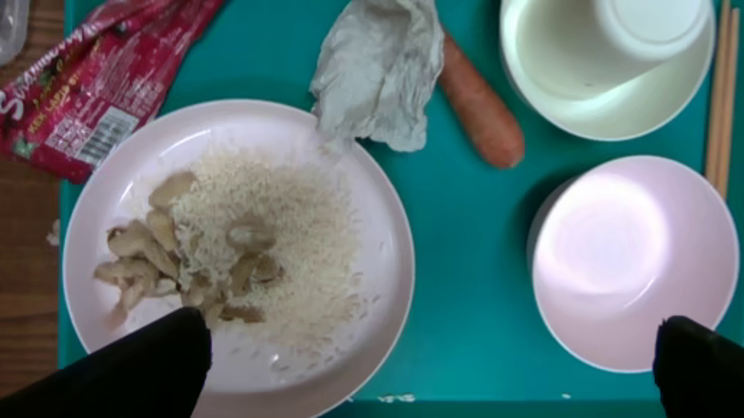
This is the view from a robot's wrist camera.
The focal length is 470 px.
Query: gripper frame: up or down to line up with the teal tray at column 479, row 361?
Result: down
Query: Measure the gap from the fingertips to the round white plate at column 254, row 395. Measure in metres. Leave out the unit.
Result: 0.224
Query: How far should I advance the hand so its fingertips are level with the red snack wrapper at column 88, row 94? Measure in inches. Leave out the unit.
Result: 6.2
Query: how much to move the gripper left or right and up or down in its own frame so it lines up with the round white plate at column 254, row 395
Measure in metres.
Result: left by 0.103, then down by 0.164
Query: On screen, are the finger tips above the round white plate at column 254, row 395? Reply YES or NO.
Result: YES.
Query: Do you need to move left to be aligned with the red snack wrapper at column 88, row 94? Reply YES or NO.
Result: YES.
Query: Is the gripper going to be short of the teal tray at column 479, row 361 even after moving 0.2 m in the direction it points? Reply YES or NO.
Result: NO.
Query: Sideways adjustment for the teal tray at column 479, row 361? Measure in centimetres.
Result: right by 2.9
